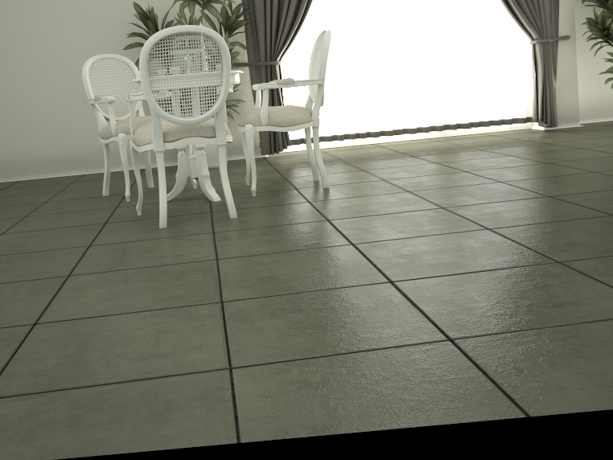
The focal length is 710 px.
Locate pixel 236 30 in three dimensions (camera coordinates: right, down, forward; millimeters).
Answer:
(-662, -1878, 6523)

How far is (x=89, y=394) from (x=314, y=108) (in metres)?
3.20

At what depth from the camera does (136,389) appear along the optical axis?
1774mm

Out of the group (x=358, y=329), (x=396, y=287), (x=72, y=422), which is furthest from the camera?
(x=396, y=287)

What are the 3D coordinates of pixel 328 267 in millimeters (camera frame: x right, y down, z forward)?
(84, 141, 2761)

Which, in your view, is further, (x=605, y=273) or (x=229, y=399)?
(x=605, y=273)

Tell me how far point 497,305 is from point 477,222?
1.22 m

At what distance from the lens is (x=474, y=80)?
7.32 metres

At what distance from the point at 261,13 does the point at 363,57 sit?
1164mm

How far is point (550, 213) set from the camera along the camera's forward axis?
3.41 m

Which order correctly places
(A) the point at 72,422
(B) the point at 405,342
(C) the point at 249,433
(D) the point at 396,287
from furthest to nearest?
(D) the point at 396,287
(B) the point at 405,342
(A) the point at 72,422
(C) the point at 249,433

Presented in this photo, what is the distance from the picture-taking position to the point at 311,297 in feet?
7.86

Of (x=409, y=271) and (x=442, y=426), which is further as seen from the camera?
(x=409, y=271)

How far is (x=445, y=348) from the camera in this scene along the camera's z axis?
188cm

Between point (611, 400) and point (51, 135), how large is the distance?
6299 mm

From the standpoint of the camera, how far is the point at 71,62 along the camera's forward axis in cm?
674

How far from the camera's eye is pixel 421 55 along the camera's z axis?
7.17 metres

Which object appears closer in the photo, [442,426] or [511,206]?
[442,426]

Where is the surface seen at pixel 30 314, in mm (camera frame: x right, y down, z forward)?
(-949, 291, 2450)

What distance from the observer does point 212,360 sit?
1.92 m

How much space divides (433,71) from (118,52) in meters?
3.20

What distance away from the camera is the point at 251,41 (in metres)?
6.80

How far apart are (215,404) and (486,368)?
25.3 inches
